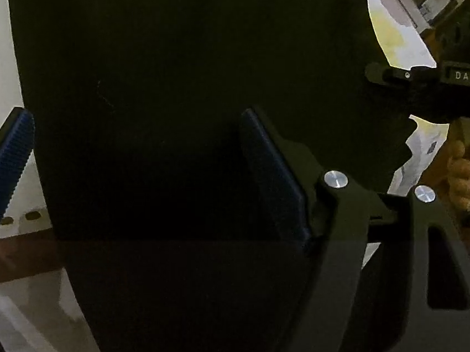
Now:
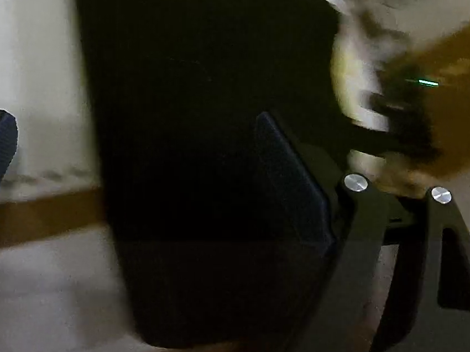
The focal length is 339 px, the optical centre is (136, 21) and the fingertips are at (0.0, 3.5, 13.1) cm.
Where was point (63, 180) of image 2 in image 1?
[37, 218]
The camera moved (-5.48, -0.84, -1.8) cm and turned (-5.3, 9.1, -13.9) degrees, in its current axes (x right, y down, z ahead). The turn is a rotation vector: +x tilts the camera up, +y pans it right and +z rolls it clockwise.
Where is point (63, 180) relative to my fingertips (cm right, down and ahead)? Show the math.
Match in image 1: (37, 218)
Lens distortion: too large to triangulate
Estimated depth ≈ 13.2 cm
Right of the camera ≈ -3.2 cm
Down from the camera ≈ 6.9 cm
Offset = (right, down, depth) - fingertips = (-3.2, 6.9, 13.2) - (0.0, 3.5, 13.1) = (-3.2, 3.4, 0.1) cm
If I closed now, would that point be between the fingertips? no
